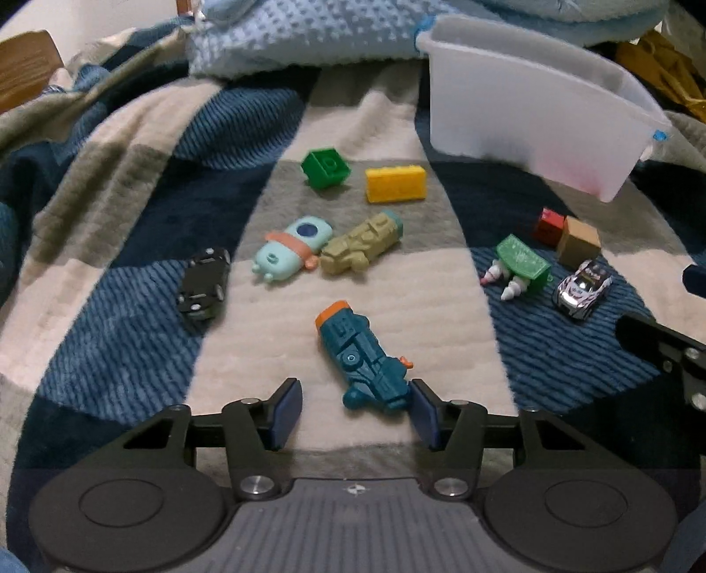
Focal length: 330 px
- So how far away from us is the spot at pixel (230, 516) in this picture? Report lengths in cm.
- Its depth is about 5.1cm.
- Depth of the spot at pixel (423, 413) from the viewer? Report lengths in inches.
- Somewhere near 4.6in.
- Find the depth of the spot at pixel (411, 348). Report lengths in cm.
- 17.6cm, roughly.
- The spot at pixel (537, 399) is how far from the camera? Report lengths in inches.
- Roughly 5.8in.
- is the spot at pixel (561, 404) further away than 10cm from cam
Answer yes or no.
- Yes
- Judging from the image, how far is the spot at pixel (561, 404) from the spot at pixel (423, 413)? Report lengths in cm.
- It comes to 8.8cm.
